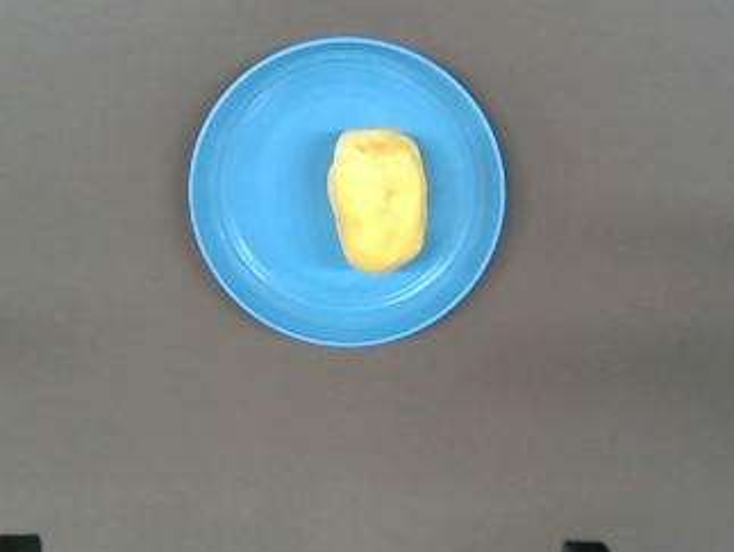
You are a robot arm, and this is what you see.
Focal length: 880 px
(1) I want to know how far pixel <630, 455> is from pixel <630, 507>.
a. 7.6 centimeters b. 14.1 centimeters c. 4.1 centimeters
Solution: c.
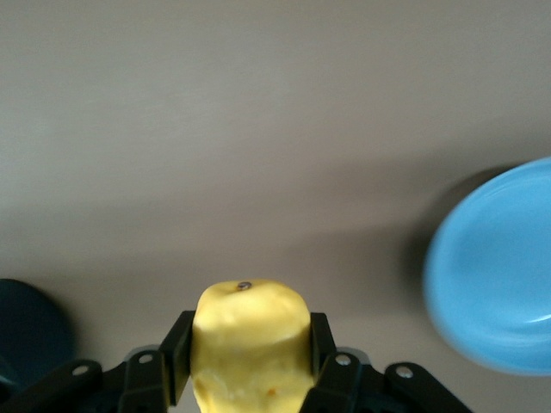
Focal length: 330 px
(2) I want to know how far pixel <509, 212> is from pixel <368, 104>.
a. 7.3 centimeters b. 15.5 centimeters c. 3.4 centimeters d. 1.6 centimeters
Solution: b.
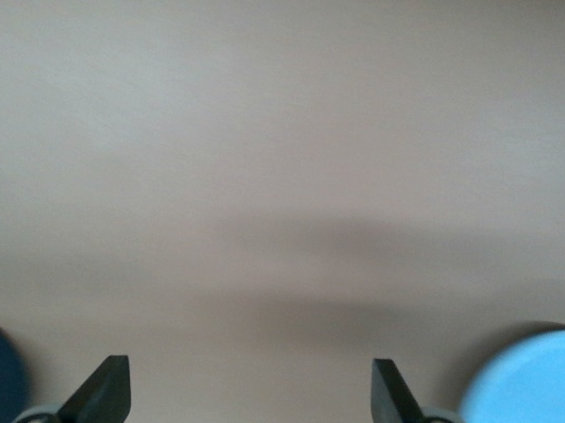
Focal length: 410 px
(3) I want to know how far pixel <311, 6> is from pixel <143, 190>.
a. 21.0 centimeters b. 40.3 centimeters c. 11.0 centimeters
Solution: a.
